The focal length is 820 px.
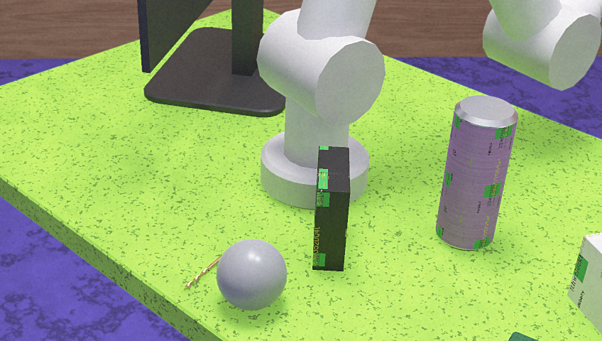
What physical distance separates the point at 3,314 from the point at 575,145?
1483mm

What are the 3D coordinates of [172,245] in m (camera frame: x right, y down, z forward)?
(-0.114, 0.067, 0.729)

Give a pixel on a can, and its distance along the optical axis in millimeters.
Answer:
(475, 171), 691 millimeters

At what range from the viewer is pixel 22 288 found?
2018 millimetres

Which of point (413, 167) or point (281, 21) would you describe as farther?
point (413, 167)

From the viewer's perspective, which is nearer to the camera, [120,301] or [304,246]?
[304,246]

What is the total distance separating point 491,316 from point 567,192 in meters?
0.220

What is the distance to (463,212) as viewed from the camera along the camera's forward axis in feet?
2.346

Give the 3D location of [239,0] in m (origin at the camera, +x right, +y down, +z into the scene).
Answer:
(-0.071, -0.198, 0.954)

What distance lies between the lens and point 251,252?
2.081 feet

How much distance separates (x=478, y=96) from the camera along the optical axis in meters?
0.704

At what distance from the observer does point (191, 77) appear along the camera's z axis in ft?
3.262

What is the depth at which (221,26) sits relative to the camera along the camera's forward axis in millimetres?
1157

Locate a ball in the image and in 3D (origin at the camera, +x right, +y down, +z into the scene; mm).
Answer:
(251,274), at (-38, 79, 627)

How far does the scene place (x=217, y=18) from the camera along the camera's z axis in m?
1.181

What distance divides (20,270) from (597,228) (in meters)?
1.643

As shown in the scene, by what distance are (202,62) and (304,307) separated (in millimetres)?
459

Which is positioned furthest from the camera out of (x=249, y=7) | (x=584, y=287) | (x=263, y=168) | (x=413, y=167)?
(x=249, y=7)

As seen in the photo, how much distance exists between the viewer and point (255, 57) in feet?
3.316

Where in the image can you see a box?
(331,208)
